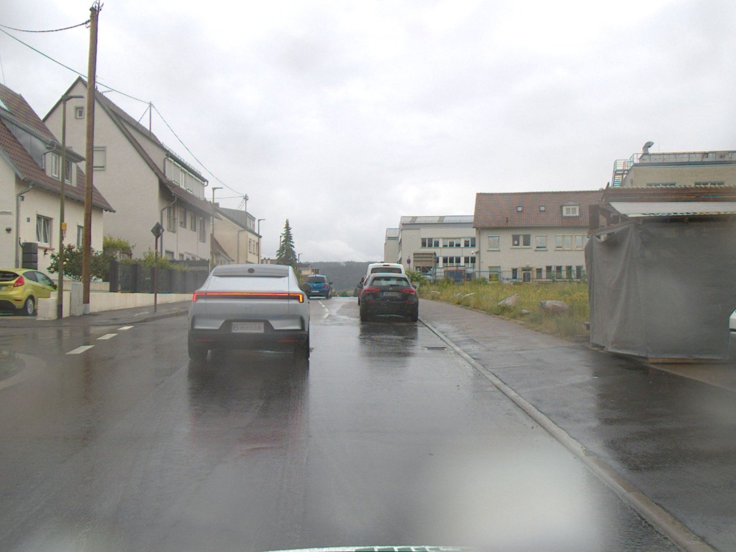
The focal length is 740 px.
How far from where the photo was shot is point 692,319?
10.8m

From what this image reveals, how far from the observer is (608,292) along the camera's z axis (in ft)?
41.1

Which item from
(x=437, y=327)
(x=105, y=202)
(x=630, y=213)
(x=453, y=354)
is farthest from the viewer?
(x=105, y=202)

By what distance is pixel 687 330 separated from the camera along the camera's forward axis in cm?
1079

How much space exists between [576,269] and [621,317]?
67405 mm

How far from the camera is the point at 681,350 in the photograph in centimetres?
1080

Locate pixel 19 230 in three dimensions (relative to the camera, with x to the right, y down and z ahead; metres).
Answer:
(-13.01, -1.60, 27.81)

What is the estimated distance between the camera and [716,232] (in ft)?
35.1

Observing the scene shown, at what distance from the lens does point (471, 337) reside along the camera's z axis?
16636 millimetres

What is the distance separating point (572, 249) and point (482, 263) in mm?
9309

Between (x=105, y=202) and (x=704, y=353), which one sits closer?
(x=704, y=353)

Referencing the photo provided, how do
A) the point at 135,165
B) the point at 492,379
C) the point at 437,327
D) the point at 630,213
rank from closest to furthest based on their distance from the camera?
the point at 492,379, the point at 630,213, the point at 437,327, the point at 135,165

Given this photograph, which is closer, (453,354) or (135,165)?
(453,354)

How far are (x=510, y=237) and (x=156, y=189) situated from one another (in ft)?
141

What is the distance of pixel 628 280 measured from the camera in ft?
37.6

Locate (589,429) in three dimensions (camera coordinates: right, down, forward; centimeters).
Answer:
(210, 139, 704)

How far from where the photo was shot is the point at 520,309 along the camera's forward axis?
71.7 feet

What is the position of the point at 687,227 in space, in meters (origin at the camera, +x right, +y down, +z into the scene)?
(4.65, -0.68, 10.78)

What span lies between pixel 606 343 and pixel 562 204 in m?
67.9

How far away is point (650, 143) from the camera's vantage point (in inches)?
3072

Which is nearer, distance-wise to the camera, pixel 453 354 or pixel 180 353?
pixel 180 353

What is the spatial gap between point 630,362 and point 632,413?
381cm

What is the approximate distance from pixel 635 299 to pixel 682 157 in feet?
240
